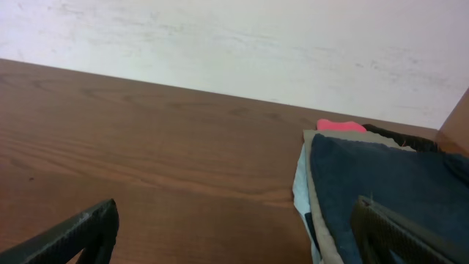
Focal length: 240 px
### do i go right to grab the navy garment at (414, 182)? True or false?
true

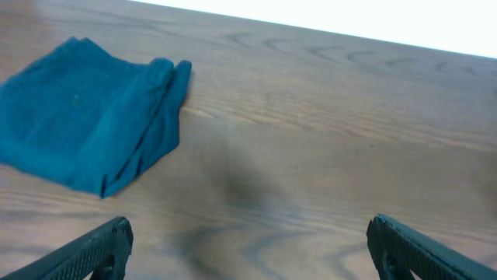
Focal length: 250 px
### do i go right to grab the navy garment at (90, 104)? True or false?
false

